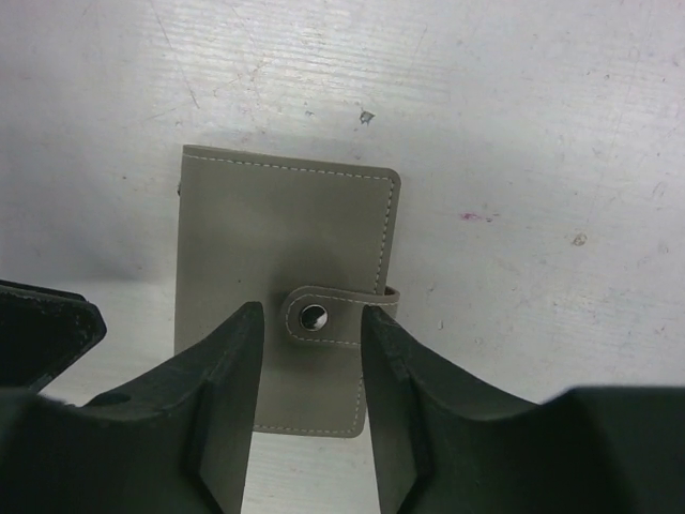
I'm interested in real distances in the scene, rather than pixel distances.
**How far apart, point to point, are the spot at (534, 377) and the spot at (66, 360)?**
approx 0.176 meters

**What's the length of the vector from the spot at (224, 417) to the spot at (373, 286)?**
approx 0.089 meters

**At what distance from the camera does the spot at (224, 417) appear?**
Maybe 0.085 meters.

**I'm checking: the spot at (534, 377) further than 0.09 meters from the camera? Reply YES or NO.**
YES

